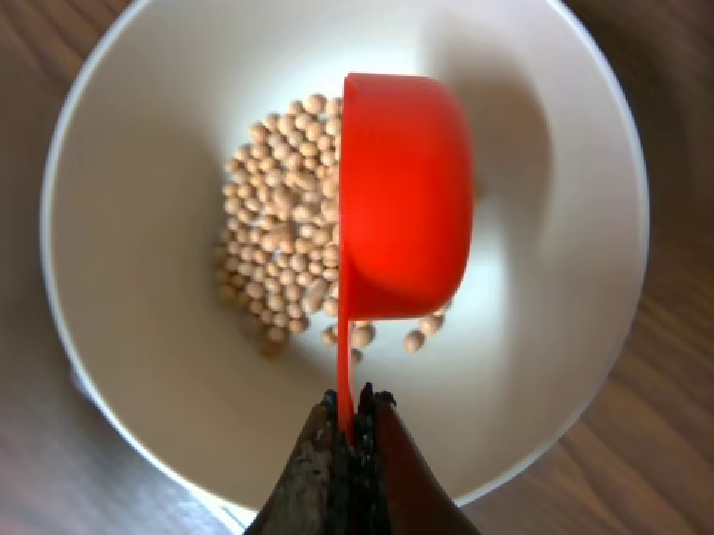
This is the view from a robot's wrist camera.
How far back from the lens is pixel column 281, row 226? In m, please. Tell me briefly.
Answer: From where the picture was taken, pixel column 281, row 226 is about 0.190 m away.
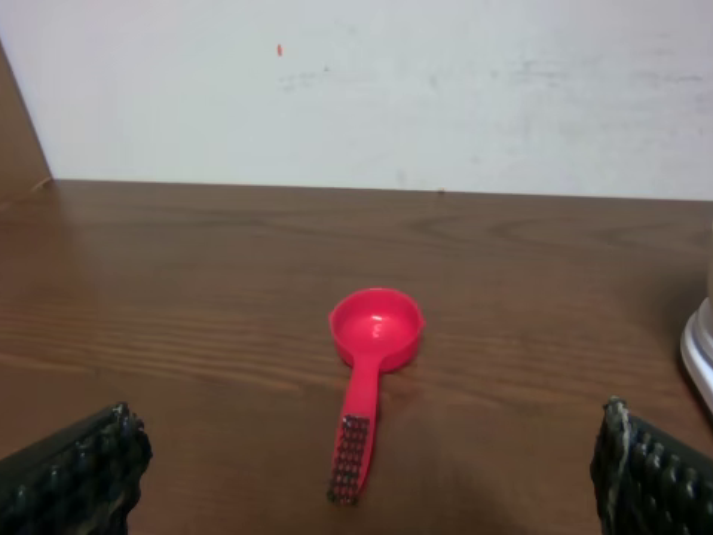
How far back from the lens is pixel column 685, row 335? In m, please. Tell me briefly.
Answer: From where the picture was taken, pixel column 685, row 335 is about 0.327 m away.
